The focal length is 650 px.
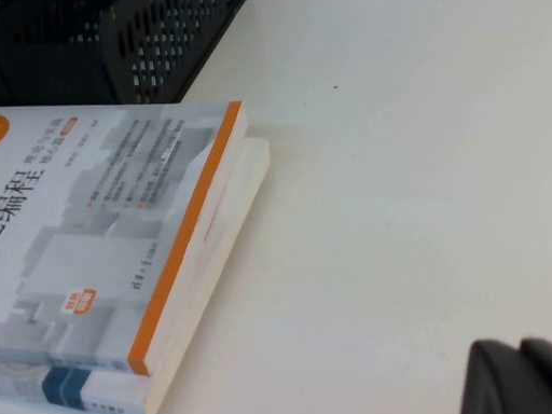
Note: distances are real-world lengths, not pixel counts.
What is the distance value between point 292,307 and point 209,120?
0.129m

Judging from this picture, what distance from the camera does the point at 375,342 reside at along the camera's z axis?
12.49 inches

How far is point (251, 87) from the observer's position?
496mm

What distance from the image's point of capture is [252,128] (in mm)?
458

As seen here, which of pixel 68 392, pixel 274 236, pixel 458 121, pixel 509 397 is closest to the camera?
pixel 509 397

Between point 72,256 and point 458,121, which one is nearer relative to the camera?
point 72,256

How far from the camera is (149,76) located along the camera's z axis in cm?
45.5

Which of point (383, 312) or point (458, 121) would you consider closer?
point (383, 312)

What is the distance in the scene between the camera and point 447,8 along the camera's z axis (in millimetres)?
538

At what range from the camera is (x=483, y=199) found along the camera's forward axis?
377mm

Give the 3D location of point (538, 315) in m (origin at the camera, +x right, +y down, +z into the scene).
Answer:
(0.124, 0.051, 0.317)

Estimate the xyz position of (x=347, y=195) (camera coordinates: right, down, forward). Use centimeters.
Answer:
(4.3, -0.7, 39.5)

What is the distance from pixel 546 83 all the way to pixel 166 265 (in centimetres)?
28.9

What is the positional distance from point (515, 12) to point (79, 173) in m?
0.356

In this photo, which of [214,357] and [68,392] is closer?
[68,392]

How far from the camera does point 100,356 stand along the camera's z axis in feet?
0.934

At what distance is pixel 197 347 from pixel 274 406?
53 millimetres

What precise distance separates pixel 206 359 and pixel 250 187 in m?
0.109

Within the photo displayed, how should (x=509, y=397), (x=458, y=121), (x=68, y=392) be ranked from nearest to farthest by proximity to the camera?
(x=509, y=397) < (x=68, y=392) < (x=458, y=121)

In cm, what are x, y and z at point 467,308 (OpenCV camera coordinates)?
(9.3, 5.0, 32.4)

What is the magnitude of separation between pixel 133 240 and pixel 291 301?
88 millimetres

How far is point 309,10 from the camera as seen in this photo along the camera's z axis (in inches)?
22.48

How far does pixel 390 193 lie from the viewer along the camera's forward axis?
39.1 cm
